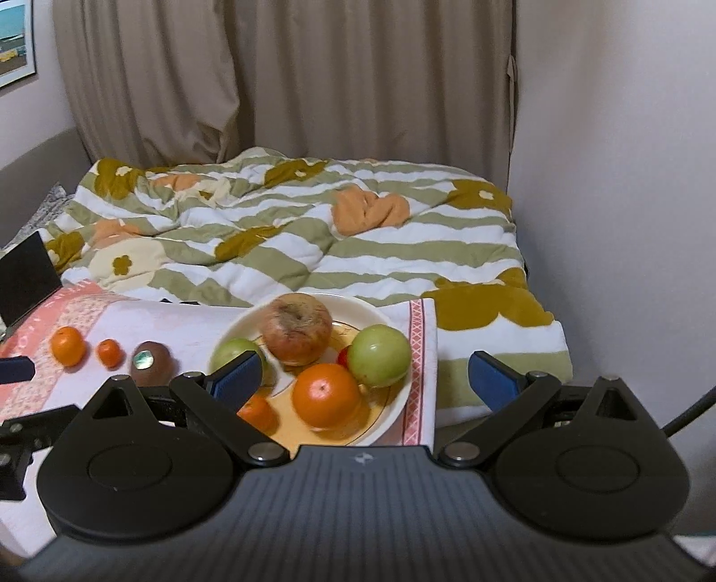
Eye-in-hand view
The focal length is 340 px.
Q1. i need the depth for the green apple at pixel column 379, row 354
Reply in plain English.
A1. The camera is separated from the green apple at pixel column 379, row 354 by 26.6 centimetres.

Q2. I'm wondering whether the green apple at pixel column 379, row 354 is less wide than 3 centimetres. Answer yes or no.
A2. No.

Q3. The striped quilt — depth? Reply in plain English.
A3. The estimated depth of the striped quilt from the camera is 86.9 centimetres.

